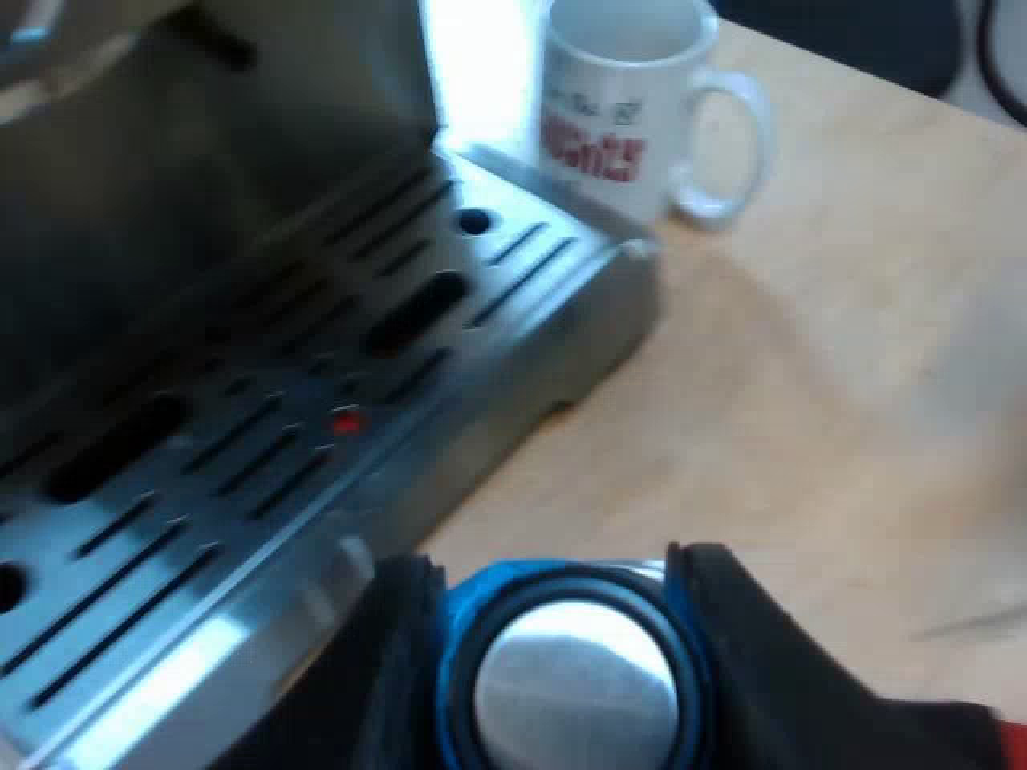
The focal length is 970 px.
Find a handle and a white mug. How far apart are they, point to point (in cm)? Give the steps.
Handle: pixel (711, 209), depth ≈ 48.8 cm
White mug: pixel (629, 76), depth ≈ 43.0 cm
Offset in the image plane ≈ 6.6 cm
Depth offset = 48.8 − 43.0 = 5.8 cm
Total distance = √(offset in the image plane² + depth offset²) = √(6.6² + 5.8²) = 8.8 cm
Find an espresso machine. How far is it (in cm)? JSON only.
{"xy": [294, 313], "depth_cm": 37.9}
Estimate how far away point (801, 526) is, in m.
0.388
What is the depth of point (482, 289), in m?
0.389
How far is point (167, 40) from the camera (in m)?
0.317
